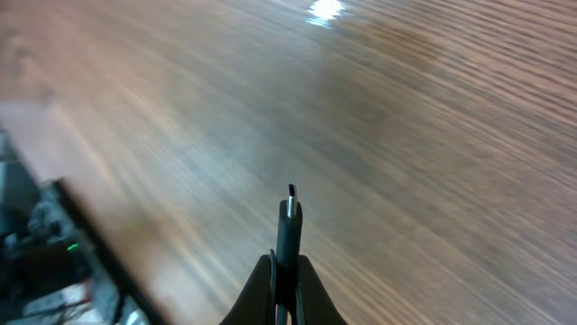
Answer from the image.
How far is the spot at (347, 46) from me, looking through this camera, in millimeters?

Approximately 184 mm.

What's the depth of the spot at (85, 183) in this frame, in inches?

Approximately 16 in.

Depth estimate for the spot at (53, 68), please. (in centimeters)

Approximately 43 cm.

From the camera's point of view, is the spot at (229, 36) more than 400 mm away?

No.

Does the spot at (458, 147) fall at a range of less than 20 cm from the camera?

Yes.

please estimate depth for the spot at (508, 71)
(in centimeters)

Approximately 14 cm.

